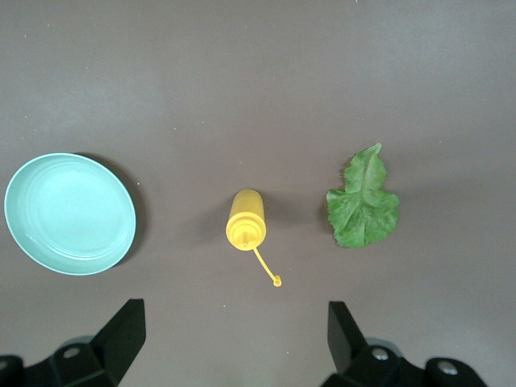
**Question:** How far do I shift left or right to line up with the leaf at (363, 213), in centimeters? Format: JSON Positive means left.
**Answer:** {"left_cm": -18.0}

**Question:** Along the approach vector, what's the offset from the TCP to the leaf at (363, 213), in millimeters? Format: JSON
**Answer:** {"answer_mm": 336}

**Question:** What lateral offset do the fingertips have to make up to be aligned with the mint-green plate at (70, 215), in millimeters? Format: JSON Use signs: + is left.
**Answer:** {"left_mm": 290}

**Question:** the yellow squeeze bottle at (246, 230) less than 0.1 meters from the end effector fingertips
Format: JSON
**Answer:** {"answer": false}

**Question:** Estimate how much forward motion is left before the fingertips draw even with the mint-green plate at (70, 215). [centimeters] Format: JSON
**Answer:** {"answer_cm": 33.7}

